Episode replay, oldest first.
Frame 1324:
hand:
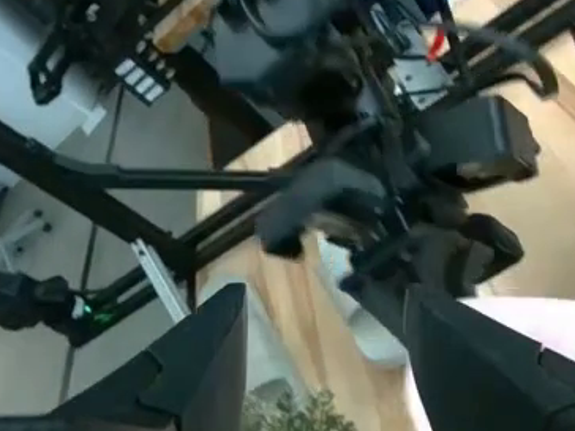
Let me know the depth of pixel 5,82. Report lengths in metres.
3.88
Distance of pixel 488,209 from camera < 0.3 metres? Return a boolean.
false
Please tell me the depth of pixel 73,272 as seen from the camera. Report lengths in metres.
3.00
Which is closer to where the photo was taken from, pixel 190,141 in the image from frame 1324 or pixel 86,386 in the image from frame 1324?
pixel 86,386 in the image from frame 1324
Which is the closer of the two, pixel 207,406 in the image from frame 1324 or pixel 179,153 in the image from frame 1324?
pixel 207,406 in the image from frame 1324
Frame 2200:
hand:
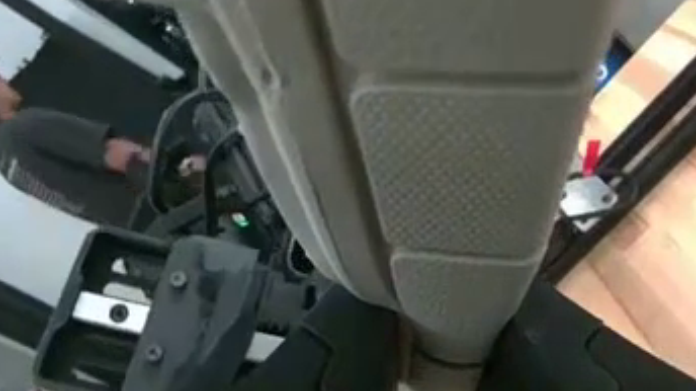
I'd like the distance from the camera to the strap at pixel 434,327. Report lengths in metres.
0.08
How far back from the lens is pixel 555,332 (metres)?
0.07
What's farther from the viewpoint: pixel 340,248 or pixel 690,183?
pixel 690,183
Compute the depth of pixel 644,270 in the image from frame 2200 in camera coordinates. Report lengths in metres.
0.60
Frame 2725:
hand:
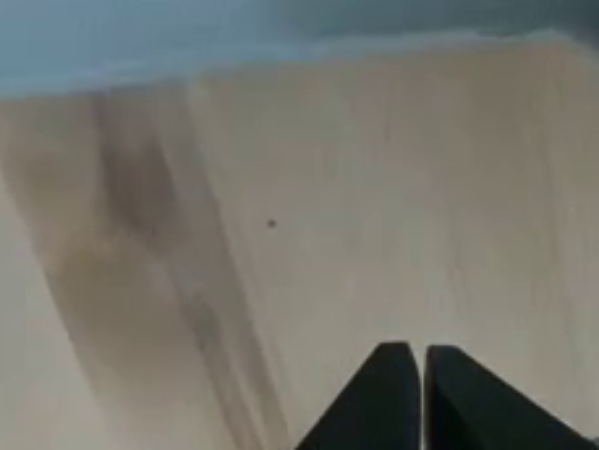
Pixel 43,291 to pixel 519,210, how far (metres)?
0.14
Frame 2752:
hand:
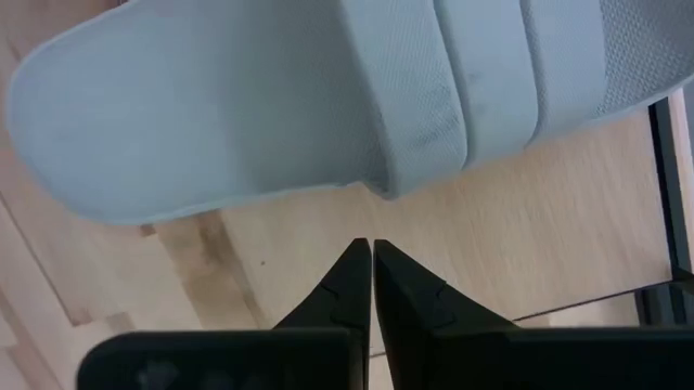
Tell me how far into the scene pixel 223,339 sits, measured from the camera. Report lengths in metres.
0.03
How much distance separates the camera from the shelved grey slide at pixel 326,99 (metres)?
0.13
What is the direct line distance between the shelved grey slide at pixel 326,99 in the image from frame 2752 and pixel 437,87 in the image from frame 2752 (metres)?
0.05
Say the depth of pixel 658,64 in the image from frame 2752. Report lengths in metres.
0.12
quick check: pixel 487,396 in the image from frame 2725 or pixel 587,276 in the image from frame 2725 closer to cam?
pixel 487,396 in the image from frame 2725
